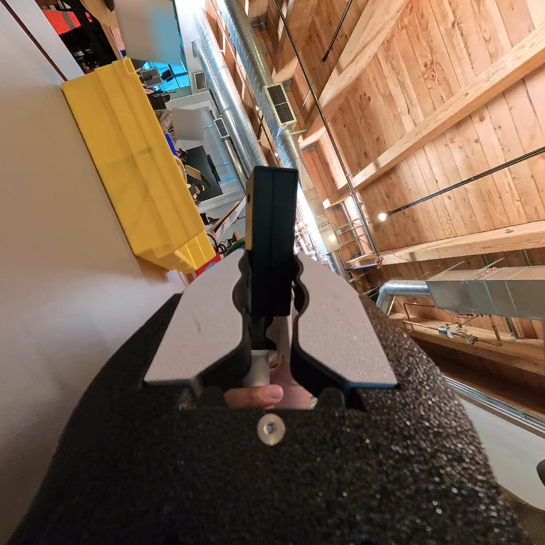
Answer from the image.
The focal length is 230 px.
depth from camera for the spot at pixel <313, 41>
Maybe 3.499 m.
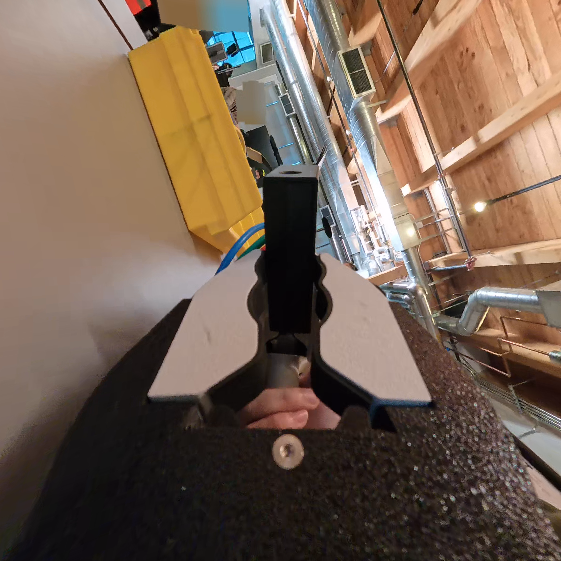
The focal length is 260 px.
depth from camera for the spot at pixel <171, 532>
Maybe 0.041 m.
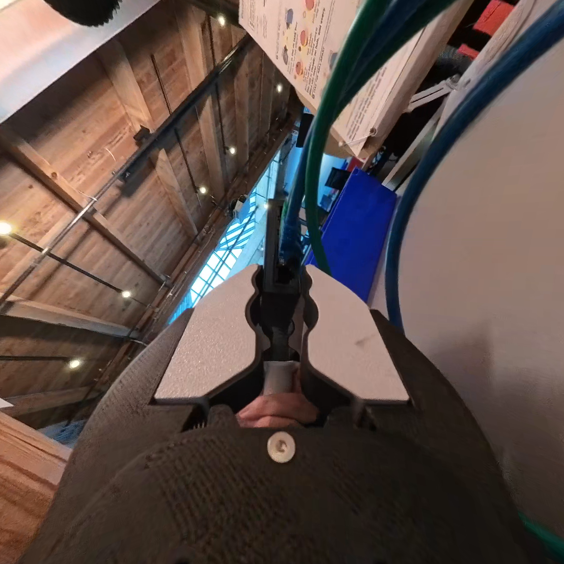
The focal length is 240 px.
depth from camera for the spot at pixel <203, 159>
Maybe 4.708 m.
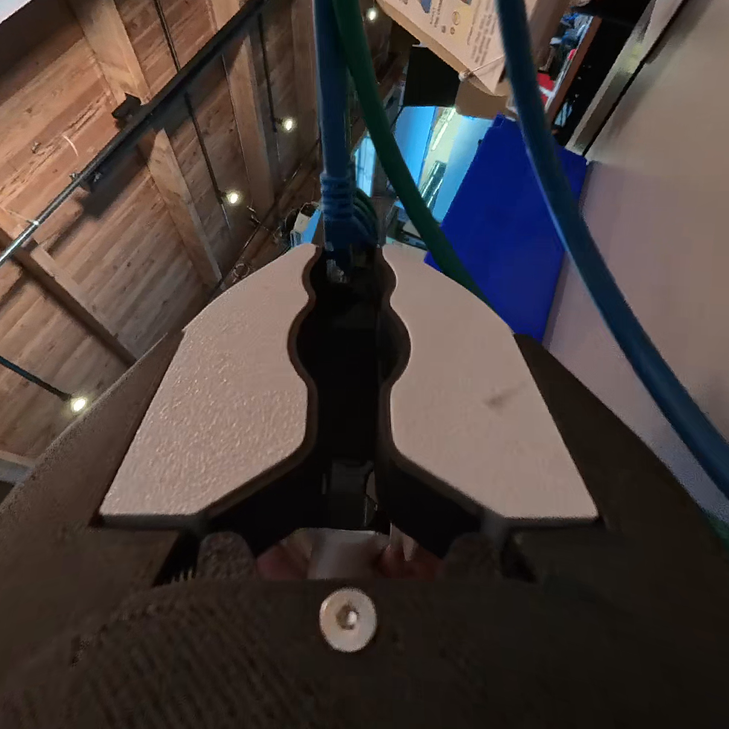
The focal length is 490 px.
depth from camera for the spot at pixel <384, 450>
Maybe 0.077 m.
